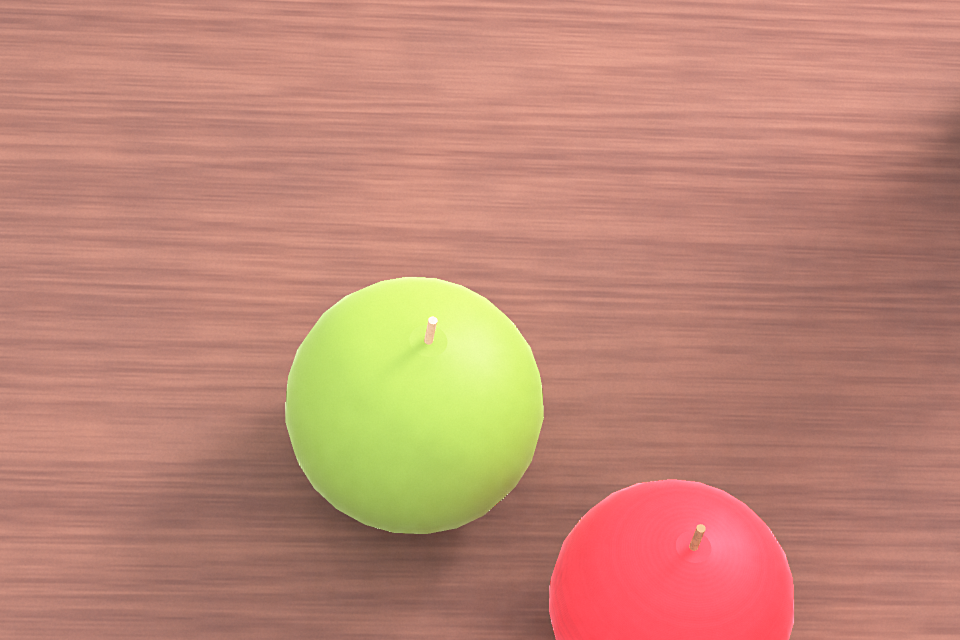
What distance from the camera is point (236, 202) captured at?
0.867 m

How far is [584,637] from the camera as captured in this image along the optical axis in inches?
29.58

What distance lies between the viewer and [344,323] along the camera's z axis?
774 millimetres

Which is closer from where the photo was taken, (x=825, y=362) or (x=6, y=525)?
(x=6, y=525)

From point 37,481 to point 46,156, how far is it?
117mm

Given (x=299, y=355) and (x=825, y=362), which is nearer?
(x=299, y=355)

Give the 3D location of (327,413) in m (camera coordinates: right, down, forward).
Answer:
(-0.042, 0.026, 0.766)

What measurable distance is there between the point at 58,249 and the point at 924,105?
11.47 inches

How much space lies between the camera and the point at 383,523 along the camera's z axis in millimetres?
780

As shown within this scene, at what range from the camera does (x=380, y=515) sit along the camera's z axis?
2.545 feet

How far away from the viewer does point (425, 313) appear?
0.772 metres

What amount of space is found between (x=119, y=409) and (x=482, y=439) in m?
0.121

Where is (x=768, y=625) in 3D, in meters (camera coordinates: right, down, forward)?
(0.078, 0.082, 0.750)

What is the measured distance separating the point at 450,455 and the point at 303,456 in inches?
1.79

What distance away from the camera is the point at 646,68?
3.016 ft

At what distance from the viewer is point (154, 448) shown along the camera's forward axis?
814 mm

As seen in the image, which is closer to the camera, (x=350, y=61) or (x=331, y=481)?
(x=331, y=481)

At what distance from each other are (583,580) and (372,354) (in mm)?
85

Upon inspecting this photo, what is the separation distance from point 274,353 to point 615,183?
0.425 feet

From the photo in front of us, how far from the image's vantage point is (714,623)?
741 mm

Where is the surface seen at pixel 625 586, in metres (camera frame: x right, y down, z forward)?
(0.039, 0.071, 0.744)
